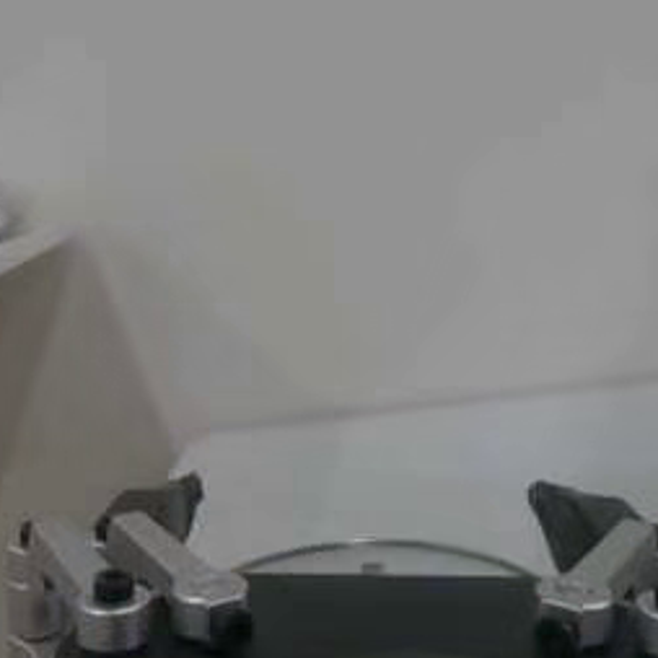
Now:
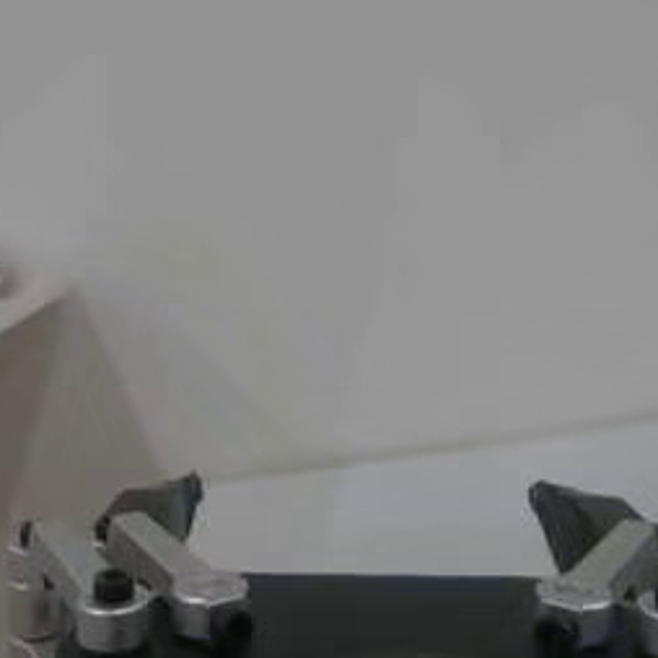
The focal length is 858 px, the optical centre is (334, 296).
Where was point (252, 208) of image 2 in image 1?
[260, 156]
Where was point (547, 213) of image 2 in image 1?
[556, 169]
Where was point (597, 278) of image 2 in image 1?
[604, 235]
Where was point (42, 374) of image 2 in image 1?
[47, 318]
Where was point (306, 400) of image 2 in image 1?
[309, 350]
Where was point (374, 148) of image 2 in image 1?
[384, 98]
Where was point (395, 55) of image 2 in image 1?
[407, 4]
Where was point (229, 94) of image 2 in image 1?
[239, 40]
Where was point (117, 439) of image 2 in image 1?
[120, 384]
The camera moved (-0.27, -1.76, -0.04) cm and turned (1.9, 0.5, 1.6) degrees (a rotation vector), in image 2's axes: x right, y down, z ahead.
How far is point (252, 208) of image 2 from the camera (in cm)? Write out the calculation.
In image 1: (260, 156)
Lens distortion: small
Without the rotation = (260, 156) rotated by (-1.9, -0.5, -1.6) degrees = (249, 187)
Parallax in y = 187 − 208 = -21 px
Pixels from centre = 187 − 296 = -109 px
Depth = (focal length × move down − pixels from centre × move ahead) ÷ parallax = (858 × (-1.76) − (-109) × (-0.04)) ÷ (-21) = (-1510.08 − 4.36) ÷ (-21) = -1514.44 ÷ (-21) = 72.1 cm
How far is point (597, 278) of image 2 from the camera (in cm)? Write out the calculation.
In image 1: (604, 235)
Lens distortion: small
Without the rotation = (604, 235) rotated by (-1.9, -0.5, -1.6) degrees = (594, 256)
Parallax in y = 256 − 278 = -22 px
Pixels from centre = 256 − 296 = -40 px
Depth = (focal length × move down − pixels from centre × move ahead) ÷ parallax = (858 × (-1.76) − (-40) × (-0.04)) ÷ (-22) = (-1510.08 − 1.6) ÷ (-22) = -1511.68 ÷ (-22) = 68.7 cm
